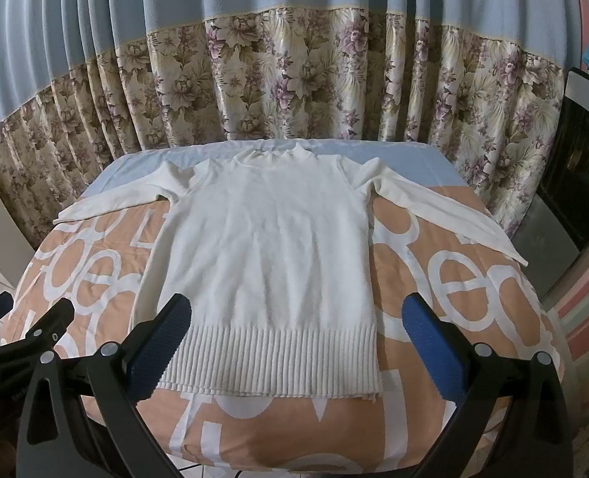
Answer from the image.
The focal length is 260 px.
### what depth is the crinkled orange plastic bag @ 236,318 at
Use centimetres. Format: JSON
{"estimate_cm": null}

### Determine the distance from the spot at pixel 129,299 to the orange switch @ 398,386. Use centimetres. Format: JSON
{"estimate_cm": null}

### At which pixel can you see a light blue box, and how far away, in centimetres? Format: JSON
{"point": null, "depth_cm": null}

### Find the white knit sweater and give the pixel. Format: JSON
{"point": [273, 249]}

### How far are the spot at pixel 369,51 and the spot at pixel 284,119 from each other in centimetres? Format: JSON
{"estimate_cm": 36.7}

